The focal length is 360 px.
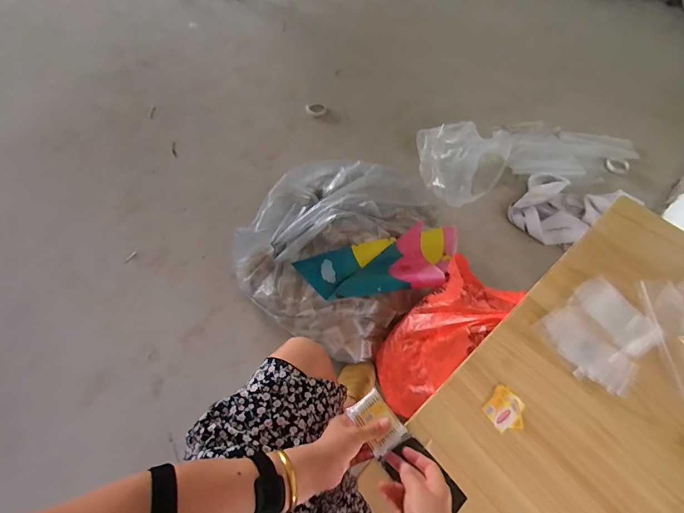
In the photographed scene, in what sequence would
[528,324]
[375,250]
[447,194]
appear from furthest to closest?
[447,194]
[375,250]
[528,324]

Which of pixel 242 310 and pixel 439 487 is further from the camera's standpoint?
pixel 242 310

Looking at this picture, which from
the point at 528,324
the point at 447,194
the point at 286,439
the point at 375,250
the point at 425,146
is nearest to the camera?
the point at 286,439

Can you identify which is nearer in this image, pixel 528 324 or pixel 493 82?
pixel 528 324

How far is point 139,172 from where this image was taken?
1.381 m

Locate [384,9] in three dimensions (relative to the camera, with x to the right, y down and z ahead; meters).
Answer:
(0.253, -1.480, 2.136)

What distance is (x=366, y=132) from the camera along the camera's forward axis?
1.581 m

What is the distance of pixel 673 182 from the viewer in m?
1.527

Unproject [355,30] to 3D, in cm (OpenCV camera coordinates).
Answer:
(7.5, -127.1, 200.6)

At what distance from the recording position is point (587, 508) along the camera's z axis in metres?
0.498

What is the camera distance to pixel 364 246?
3.511 ft

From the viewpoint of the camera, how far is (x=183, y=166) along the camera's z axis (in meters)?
1.542

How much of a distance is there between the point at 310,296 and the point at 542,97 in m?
1.798

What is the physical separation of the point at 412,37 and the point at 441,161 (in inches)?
46.92

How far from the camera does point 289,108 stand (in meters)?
1.747

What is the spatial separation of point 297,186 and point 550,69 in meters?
1.862

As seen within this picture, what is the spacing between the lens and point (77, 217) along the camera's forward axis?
1265 mm

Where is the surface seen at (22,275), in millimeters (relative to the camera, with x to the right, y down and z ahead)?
(-985, 60, 1099)

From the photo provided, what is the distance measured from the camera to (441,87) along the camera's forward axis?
1944 mm

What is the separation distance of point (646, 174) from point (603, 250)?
128.0 cm

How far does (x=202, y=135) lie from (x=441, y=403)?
156.4 cm

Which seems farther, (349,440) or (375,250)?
(375,250)

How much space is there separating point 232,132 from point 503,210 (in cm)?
126.5
